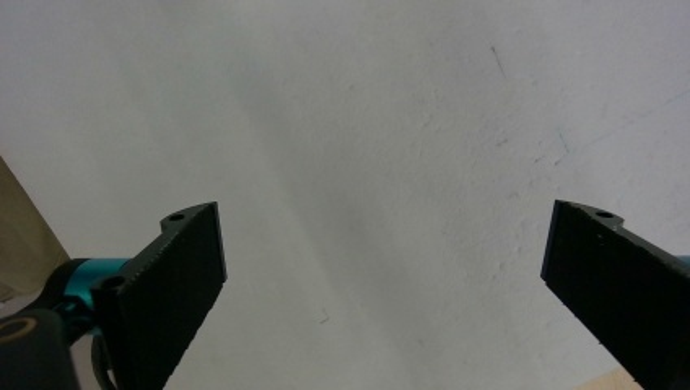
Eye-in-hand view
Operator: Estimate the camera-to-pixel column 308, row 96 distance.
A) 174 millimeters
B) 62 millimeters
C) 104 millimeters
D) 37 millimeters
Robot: A
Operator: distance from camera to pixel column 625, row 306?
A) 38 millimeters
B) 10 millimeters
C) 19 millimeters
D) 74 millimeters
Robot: D
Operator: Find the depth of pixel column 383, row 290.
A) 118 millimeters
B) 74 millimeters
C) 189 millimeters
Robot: C
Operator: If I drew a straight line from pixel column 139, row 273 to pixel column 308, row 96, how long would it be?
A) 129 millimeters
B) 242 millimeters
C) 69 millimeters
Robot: A
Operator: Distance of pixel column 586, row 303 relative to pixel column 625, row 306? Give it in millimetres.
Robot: 11 millimeters
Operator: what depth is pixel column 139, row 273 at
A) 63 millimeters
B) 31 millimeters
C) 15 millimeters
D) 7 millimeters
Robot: A
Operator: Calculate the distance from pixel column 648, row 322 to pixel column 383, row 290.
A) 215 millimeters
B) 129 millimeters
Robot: B
